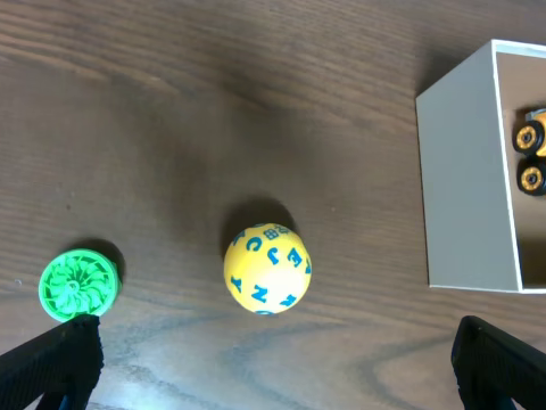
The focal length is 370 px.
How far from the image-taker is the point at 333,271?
0.324 m

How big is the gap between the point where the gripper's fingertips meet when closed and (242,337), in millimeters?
219

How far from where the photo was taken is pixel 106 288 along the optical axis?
0.866ft

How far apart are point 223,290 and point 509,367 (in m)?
0.247

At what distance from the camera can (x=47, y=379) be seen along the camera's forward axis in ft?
0.247

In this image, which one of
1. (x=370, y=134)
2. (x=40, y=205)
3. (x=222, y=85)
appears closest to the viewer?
(x=40, y=205)

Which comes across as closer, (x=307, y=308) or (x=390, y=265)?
(x=307, y=308)

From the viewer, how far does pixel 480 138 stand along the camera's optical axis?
276 mm

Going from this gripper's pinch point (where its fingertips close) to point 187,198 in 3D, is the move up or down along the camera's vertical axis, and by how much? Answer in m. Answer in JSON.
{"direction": "up", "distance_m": 0.039}

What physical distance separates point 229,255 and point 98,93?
0.179m

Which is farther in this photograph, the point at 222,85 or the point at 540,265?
the point at 540,265

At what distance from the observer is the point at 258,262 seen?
0.251 meters

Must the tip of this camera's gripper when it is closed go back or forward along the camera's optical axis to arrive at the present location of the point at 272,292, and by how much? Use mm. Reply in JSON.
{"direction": "forward", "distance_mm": 156}

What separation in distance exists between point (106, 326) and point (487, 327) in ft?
0.892

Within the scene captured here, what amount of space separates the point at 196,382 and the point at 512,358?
0.859 ft

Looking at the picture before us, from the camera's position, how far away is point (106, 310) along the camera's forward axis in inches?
10.51

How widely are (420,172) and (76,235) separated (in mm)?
310

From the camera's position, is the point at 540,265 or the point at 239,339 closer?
the point at 239,339

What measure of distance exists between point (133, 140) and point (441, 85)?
10.67 inches

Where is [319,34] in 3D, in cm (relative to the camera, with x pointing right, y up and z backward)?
(4.5, 16.7, -36.1)

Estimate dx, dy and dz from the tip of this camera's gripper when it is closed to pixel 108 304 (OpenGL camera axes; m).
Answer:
(-0.117, -0.037, -0.168)

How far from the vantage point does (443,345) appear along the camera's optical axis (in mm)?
333

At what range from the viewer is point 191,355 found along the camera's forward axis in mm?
289

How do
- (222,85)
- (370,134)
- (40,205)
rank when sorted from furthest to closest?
(370,134) → (222,85) → (40,205)

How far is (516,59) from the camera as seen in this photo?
28.8 cm

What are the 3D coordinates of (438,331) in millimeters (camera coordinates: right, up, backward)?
(150, -115, -334)

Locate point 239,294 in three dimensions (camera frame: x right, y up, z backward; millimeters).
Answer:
(-24, -62, -258)
